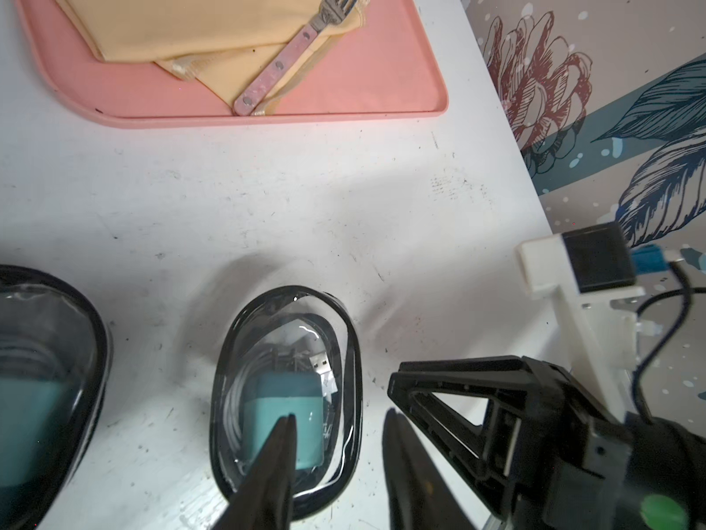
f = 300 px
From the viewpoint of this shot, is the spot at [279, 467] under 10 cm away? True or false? true
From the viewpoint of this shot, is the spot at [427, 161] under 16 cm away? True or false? false
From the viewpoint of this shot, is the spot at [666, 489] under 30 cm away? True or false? true
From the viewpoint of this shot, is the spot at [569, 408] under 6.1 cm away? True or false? false
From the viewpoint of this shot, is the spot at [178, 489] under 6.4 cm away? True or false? false
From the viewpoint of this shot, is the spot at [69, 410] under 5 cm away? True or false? false
